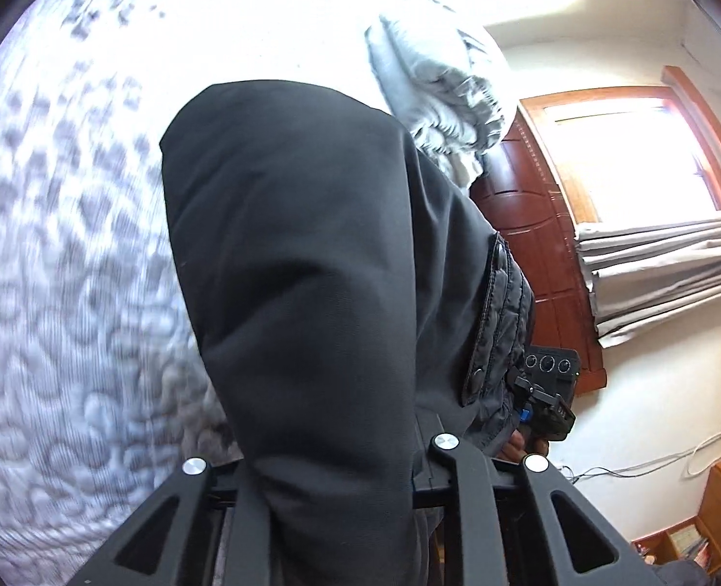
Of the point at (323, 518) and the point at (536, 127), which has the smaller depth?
the point at (323, 518)
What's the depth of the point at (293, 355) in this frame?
I'd say 7.1 centimeters.
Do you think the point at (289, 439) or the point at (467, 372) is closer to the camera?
The point at (289, 439) is closest.
